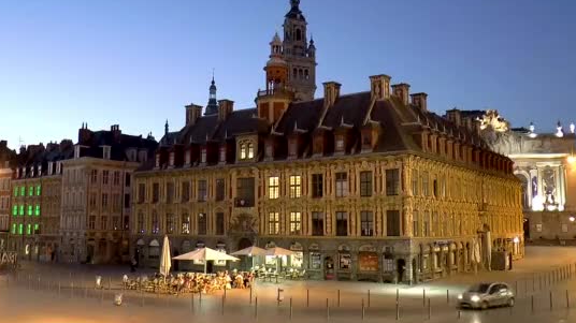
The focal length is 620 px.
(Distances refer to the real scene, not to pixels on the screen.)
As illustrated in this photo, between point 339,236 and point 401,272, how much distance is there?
5.88 m

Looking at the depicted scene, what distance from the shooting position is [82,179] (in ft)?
247

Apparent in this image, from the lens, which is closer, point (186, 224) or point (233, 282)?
point (233, 282)

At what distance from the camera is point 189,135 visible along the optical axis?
6624 centimetres

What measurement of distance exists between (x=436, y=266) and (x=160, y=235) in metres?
28.3

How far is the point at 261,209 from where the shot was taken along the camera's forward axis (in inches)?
2147

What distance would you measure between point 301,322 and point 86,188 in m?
54.4

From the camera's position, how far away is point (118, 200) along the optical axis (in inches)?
3074

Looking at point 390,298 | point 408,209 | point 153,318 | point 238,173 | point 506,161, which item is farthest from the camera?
point 506,161

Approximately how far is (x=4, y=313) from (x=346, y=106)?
33738 mm

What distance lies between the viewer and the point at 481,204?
59413 millimetres

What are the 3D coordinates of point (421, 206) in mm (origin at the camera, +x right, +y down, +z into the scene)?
(10340, 3487, 47652)

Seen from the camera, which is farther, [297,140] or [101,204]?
[101,204]

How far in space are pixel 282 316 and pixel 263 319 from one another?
4.31ft

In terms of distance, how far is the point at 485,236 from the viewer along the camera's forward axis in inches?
2354

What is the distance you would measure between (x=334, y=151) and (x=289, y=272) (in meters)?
10.6

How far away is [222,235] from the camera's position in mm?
57331

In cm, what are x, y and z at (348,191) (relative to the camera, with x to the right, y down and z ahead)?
(482, 239, 4899)

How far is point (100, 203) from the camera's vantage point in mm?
75840

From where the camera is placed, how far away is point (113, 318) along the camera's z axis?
1075 inches

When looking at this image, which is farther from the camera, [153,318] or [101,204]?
[101,204]

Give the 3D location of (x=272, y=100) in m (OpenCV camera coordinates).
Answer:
(-1.51, -5.93, 59.68)

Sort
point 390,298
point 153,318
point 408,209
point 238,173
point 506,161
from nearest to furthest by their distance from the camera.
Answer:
point 153,318, point 390,298, point 408,209, point 238,173, point 506,161
